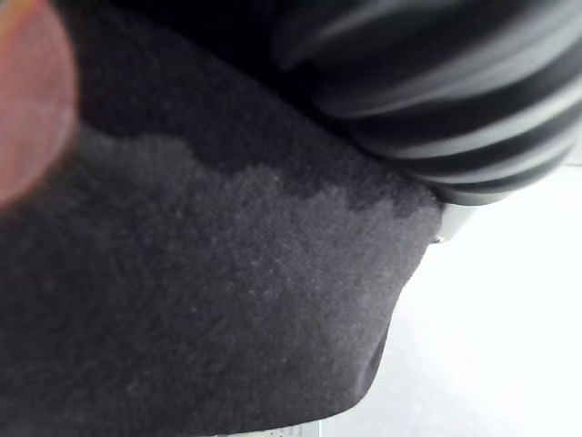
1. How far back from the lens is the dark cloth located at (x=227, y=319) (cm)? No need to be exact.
Looks like 7 cm.
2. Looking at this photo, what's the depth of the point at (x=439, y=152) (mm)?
Somewhere near 64 mm.
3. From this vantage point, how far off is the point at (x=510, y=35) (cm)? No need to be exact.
Its depth is about 4 cm.
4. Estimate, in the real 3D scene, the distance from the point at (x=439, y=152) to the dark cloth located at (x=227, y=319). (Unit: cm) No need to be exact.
7 cm or so.
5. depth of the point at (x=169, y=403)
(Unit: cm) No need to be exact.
It's 7 cm away.
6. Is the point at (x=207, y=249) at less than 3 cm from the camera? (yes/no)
No.
